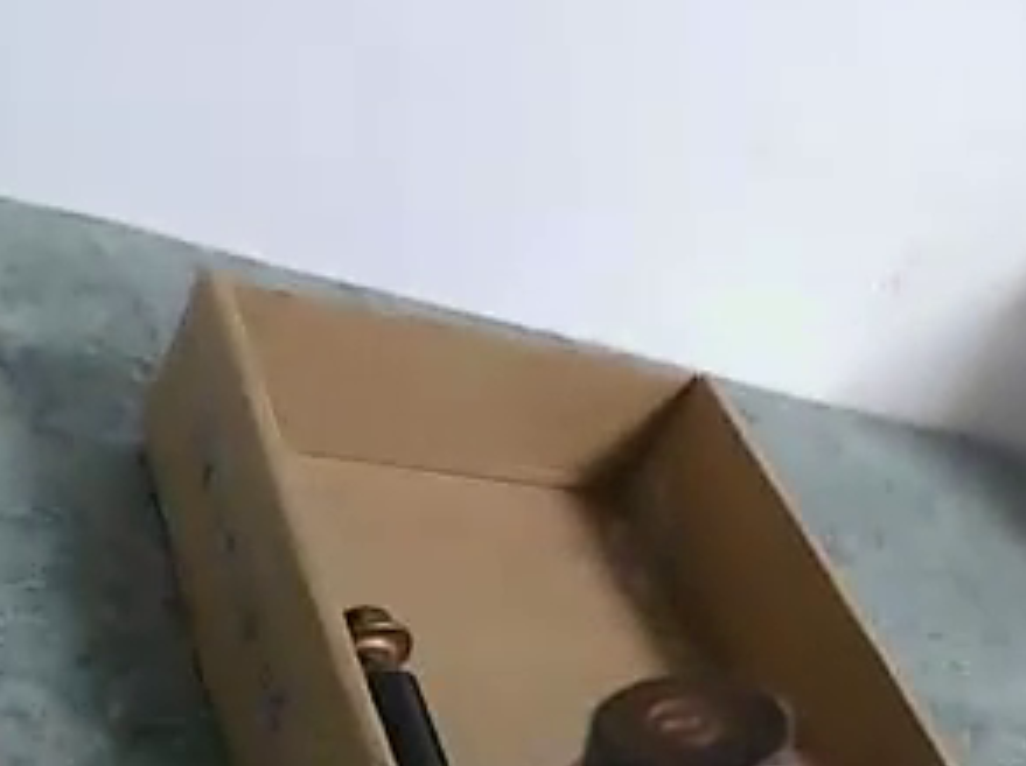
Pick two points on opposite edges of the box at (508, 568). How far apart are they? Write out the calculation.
Physical size: about 15.9 cm
Edge pixels: (189, 625), (796, 518)
Size in the image = sqrt((796 - 189)^2 + (625 - 518)^2) = 616 px
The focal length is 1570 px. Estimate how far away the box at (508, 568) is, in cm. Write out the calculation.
Depth = focal length * physical size / size in the image = 1570 * 15.9 / 616 = 40.5 cm
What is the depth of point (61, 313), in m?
0.407
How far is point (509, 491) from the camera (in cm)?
44.9
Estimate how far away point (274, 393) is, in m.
0.394
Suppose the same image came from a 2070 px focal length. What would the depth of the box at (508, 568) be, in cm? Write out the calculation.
Depth = focal length * physical size / size in the image = 2070 * 15.9 / 616 = 53.4 cm
